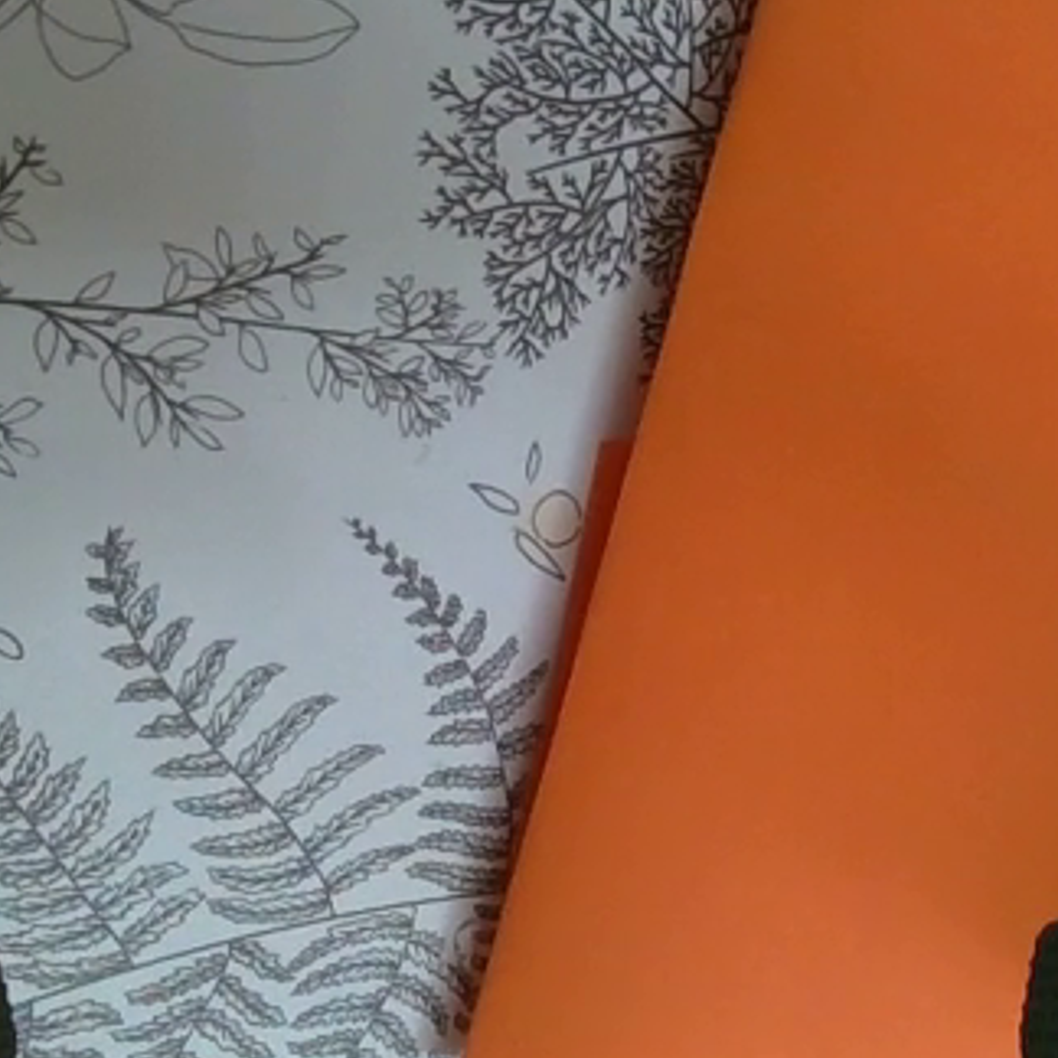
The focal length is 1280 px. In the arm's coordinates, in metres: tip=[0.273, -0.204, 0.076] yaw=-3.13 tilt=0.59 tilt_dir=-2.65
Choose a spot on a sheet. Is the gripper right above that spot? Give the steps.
Sheet: at (1004, 452)
Going straight down, the gripper lands at: (231, 728)
Gap right in the image ~ 0.091 m
Gap up in the image ~ 0.028 m
Image right, in the arm's axes = (cos(yaw), sin(yaw)) = (cos(-3.13), sin(-3.13)) = (-1.000, -0.012)
Image up, in the arm's axes = (-sin(yaw), cos(yaw)) = (0.012, -1.000)
Move = gap right * image right + gap up * image up = 0.091 * (-1.000, -0.012) + 0.028 * (0.012, -1.000) = (-0.091, -0.029) m
Target = tip + move = (0.273, -0.204) + (-0.091, -0.029) = (0.182, -0.233) m
Length of the move = sqrt((-0.091)**2 + (-0.029)**2) = 0.096 m
Lined up (within 0.02 m)? 0.096 >= 0.02, so no
